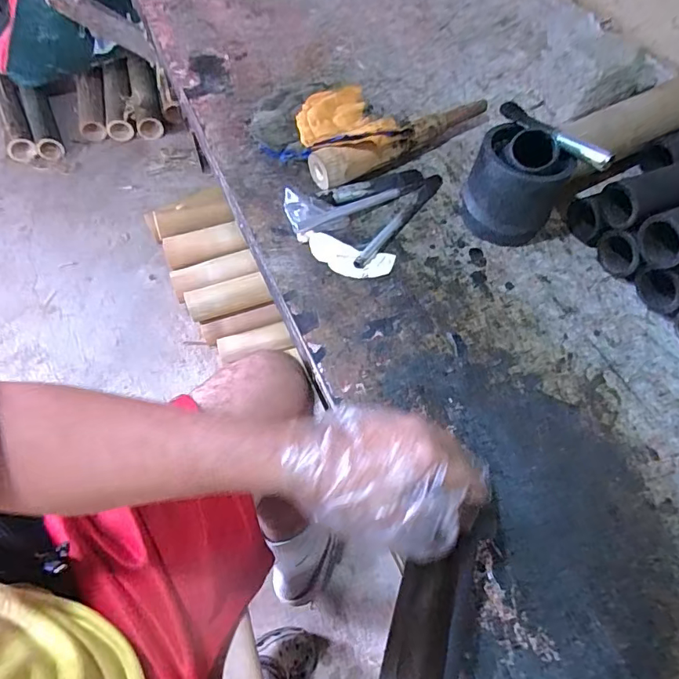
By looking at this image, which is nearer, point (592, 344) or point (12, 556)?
point (12, 556)

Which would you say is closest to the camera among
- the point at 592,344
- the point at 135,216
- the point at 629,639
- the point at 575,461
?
the point at 629,639

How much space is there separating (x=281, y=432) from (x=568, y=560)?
0.916 feet

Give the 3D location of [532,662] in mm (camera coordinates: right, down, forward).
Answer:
(152, 254, 372)

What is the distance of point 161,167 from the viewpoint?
1364mm

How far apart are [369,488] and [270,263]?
12.88 inches

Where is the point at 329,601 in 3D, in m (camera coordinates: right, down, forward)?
(-0.018, 0.479, 0.865)

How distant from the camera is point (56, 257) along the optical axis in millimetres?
1224

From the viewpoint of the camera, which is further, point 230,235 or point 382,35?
point 230,235

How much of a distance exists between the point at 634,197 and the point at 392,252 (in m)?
0.259

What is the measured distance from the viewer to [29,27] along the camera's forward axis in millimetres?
1286

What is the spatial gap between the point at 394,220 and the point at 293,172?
6.31 inches

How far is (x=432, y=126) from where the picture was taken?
627 mm

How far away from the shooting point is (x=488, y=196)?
20.97 inches

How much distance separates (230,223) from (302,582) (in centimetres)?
79.5

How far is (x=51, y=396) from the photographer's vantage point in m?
0.324

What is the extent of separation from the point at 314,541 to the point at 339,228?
0.496 metres

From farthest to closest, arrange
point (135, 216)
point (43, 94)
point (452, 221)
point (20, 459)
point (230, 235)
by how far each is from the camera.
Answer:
1. point (43, 94)
2. point (135, 216)
3. point (230, 235)
4. point (452, 221)
5. point (20, 459)

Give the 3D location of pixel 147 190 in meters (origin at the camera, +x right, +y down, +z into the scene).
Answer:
(-0.540, -0.421, 1.333)

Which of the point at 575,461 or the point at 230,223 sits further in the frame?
the point at 230,223

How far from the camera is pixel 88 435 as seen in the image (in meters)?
0.318

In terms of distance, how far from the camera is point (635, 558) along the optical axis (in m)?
0.409

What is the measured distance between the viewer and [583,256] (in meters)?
0.575
